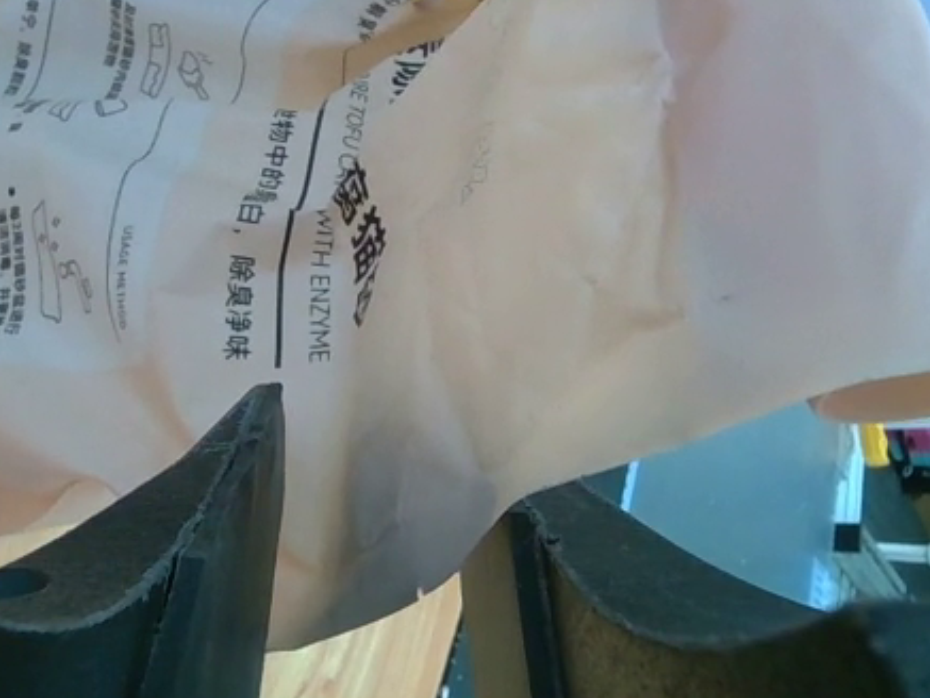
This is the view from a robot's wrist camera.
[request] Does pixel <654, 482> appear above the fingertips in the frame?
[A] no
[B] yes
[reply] [A] no
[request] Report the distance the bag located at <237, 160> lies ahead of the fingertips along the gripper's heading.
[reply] 6 centimetres
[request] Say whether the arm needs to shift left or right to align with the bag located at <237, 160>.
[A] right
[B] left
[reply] [B] left
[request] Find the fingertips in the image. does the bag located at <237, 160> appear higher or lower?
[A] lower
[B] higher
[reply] [B] higher
